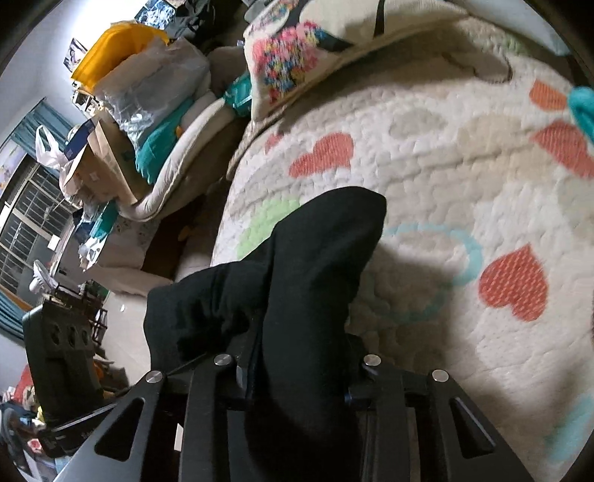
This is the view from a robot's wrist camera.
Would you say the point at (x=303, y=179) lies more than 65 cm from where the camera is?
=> No
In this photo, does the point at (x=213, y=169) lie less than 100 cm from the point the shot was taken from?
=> Yes
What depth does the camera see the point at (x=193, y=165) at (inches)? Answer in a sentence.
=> Seen from the camera, the point at (x=193, y=165) lies at a depth of 18.4 in.
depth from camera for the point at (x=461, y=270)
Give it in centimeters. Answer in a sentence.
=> The point at (x=461, y=270) is at a depth of 13.7 cm.
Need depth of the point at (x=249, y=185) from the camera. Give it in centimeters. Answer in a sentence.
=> Relative to the camera, the point at (x=249, y=185) sits at a depth of 34.6 cm.
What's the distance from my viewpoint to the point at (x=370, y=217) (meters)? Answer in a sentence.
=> Relative to the camera, the point at (x=370, y=217) sits at a depth of 0.123 m.
